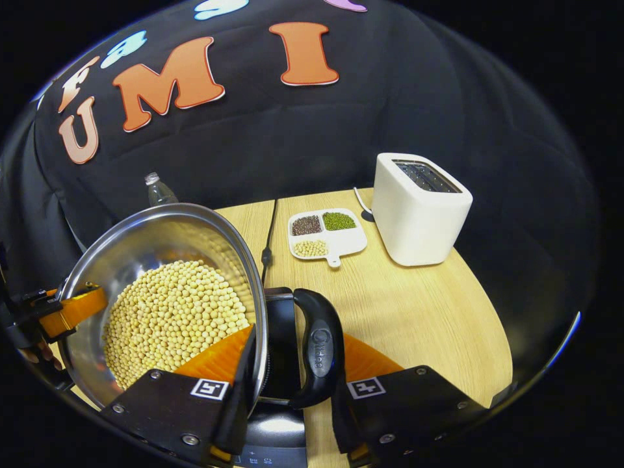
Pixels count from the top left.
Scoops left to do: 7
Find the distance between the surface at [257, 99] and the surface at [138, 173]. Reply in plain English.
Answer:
471 mm
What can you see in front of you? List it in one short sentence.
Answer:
I see a metal bowl of pale round beans, a sectioned white dish, a white box-shaped appliance, a black handle and colorful letters on a dark cloth.
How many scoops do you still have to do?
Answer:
7 scoops
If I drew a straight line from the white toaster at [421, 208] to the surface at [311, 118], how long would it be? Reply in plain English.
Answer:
It's about 419 mm.
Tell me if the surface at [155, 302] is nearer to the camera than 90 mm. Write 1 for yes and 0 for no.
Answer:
0
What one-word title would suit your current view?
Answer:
Beans
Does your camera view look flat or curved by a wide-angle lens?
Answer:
Curved, like a fisheye view
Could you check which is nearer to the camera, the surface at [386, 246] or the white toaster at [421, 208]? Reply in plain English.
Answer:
the white toaster at [421, 208]
